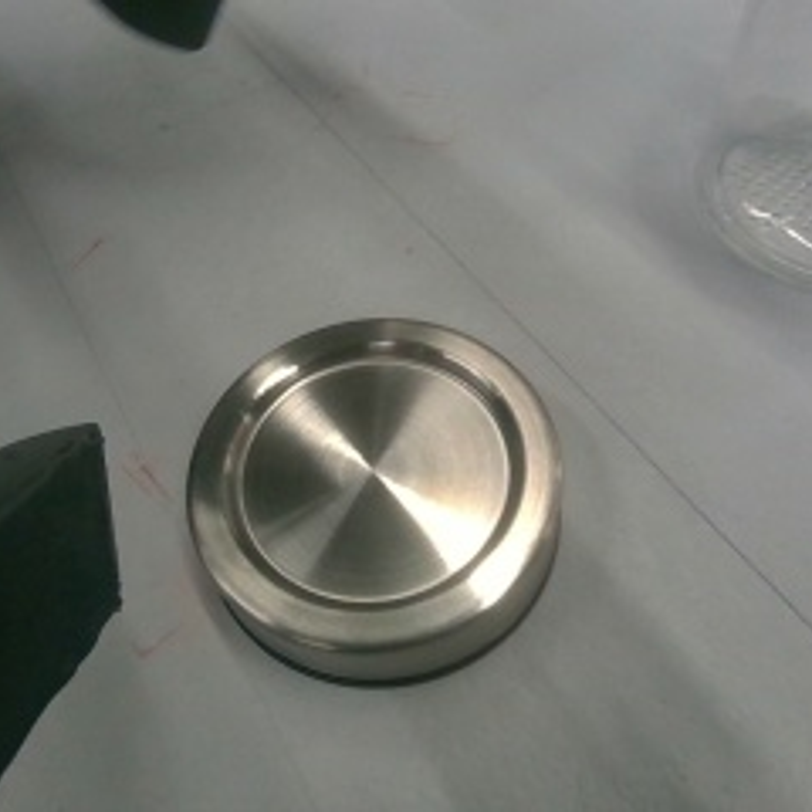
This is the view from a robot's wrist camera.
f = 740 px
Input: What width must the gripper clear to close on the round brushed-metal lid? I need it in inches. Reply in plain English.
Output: The round brushed-metal lid has a width of 2.7 inches.
